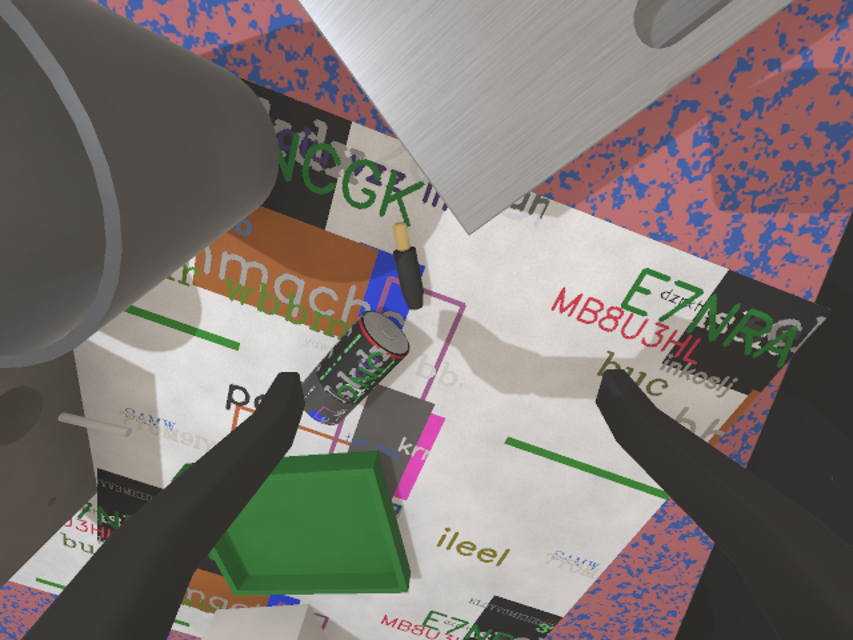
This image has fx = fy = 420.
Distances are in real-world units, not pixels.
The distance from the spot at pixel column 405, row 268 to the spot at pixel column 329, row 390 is 6 cm.
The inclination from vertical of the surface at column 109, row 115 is 7 degrees.
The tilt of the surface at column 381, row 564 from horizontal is 0 degrees.
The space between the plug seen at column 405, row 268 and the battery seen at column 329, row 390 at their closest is 1 cm.
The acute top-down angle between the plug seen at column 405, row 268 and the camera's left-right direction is 80 degrees.
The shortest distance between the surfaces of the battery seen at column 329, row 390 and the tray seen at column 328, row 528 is 3 cm.
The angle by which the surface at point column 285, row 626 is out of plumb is 0 degrees.
